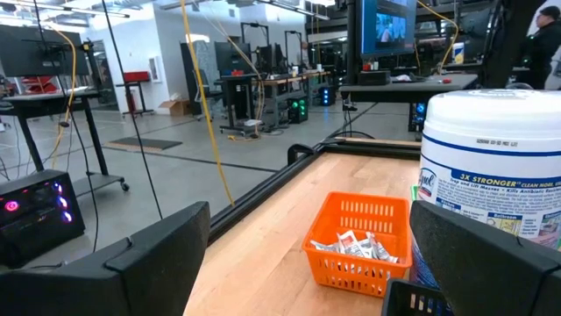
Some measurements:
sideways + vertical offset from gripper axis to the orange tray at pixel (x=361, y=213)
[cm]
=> The gripper should go 10.1 centimeters right and 15.3 centimeters down.
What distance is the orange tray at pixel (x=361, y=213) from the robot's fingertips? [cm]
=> Distance is 31.7 centimeters.
